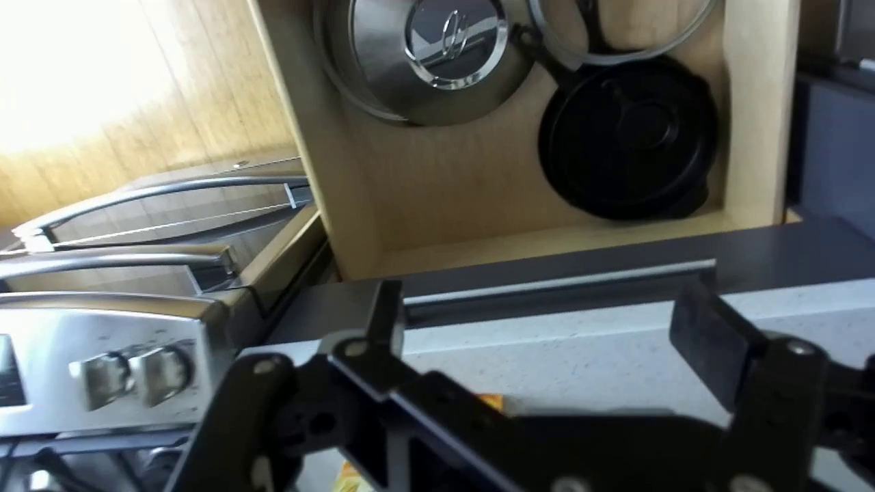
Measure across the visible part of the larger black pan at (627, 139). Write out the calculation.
Actual span ~ 23.6 cm
Opposite edges: (588, 212), (620, 65)
Span in the image = sqrt((620 - 588)**2 + (212 - 65)**2) = 150 px
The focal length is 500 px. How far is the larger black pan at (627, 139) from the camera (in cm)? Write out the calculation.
Distance from the camera = focal length * actual span / span in the image = 500 * 23.6 / 150 = 78.7 cm
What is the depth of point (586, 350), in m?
0.462
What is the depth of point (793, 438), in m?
0.081
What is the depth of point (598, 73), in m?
0.757
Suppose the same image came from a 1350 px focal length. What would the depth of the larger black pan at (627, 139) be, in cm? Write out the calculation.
Distance from the camera = focal length * actual span / span in the image = 1350 * 23.6 / 150 = 212.4 cm
